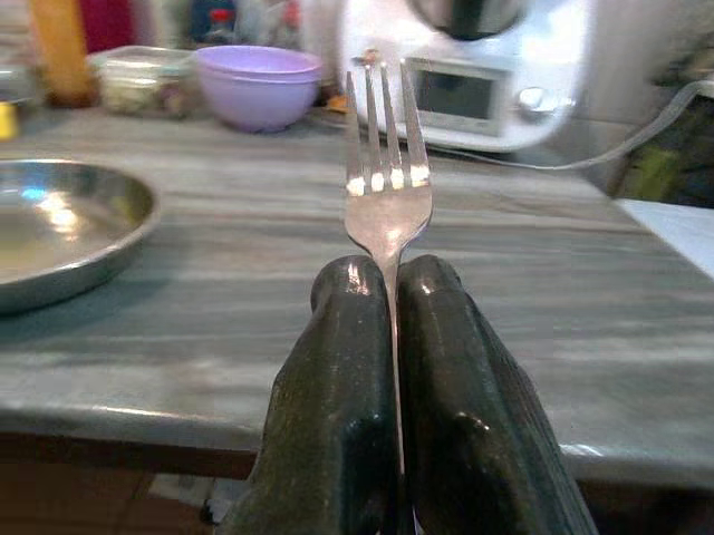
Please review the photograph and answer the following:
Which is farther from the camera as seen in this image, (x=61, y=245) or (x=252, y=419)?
(x=61, y=245)

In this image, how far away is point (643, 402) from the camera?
0.711 feet

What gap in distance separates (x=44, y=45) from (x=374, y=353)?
1.955 feet

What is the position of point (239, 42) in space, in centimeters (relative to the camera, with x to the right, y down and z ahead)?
(-17.5, -32.4, 67.5)

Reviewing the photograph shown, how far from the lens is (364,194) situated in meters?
0.124

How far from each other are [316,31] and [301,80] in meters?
0.213

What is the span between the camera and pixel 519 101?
503 mm

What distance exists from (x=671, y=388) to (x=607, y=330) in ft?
0.149

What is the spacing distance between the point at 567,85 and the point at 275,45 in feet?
1.365

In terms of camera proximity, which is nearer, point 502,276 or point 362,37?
point 502,276

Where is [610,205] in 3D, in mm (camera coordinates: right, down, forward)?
(257, -54, 453)

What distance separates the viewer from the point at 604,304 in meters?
0.289

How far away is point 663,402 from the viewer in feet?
0.716

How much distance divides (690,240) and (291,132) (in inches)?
16.84

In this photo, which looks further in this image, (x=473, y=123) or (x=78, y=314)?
(x=473, y=123)

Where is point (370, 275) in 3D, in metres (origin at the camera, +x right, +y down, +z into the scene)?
(0.003, 0.003, 0.087)

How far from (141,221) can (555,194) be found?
1.266 feet

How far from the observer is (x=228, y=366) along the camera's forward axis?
20.8 cm

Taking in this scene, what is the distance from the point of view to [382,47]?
529 mm

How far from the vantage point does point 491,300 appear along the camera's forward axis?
0.916ft

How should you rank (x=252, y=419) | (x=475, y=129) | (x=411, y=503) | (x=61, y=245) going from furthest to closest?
1. (x=475, y=129)
2. (x=61, y=245)
3. (x=252, y=419)
4. (x=411, y=503)

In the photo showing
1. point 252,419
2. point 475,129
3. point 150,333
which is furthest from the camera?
point 475,129

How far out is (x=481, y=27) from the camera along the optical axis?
0.519 meters
